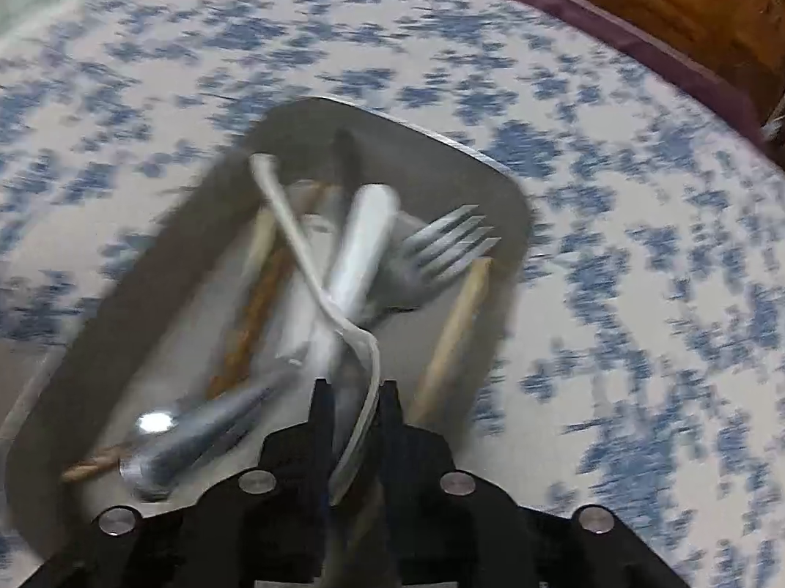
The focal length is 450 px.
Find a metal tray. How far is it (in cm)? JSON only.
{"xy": [149, 344], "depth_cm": 16.9}
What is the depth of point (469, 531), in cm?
6.7
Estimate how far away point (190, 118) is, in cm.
25.6
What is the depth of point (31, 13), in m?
0.343
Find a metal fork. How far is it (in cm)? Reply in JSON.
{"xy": [426, 261], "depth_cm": 20.5}
